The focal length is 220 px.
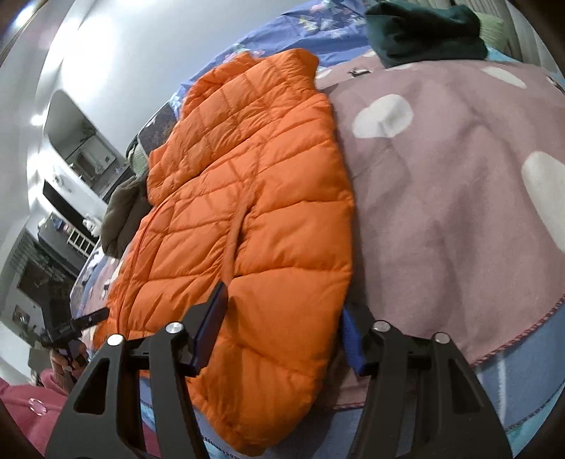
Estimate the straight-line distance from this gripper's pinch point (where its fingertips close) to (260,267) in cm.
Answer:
2.0

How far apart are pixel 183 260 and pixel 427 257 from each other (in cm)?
18.8

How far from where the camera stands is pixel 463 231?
0.09 meters

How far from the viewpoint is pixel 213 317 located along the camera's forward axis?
9.3 centimetres

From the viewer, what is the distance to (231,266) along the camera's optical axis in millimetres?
148

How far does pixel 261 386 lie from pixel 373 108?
0.26 metres

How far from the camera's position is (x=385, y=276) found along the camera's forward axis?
4.13 inches

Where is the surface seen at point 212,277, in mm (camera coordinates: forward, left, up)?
(157, 51, -35)

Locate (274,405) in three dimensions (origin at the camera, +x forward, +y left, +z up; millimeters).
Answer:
(80, 3, -84)

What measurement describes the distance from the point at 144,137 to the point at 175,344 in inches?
71.93

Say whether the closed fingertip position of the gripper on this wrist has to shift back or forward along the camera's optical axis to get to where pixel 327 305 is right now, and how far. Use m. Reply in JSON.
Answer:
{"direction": "back", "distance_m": 0.032}

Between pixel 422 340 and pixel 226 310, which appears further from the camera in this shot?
pixel 226 310

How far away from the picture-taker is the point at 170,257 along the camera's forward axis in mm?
197

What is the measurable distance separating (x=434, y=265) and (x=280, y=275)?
8.5 cm

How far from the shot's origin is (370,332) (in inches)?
2.87

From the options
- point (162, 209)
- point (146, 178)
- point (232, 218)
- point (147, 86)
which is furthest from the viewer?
point (147, 86)

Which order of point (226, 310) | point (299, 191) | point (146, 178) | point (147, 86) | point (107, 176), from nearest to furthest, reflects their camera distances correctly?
point (226, 310) → point (299, 191) → point (146, 178) → point (147, 86) → point (107, 176)

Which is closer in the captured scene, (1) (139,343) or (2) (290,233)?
(1) (139,343)

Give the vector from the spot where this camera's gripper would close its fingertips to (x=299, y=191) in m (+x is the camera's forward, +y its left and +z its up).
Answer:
(0.020, -0.012, 0.064)

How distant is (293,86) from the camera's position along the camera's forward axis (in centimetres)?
26.4

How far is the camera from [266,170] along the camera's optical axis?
18.7cm

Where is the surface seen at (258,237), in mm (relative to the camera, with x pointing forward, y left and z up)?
(146, 15, -4)

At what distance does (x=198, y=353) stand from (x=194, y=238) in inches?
5.39

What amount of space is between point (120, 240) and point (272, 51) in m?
1.12

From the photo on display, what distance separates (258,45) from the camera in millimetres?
852

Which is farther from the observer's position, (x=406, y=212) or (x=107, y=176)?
(x=107, y=176)

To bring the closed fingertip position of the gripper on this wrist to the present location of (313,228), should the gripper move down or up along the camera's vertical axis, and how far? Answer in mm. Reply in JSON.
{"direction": "up", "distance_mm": 38}
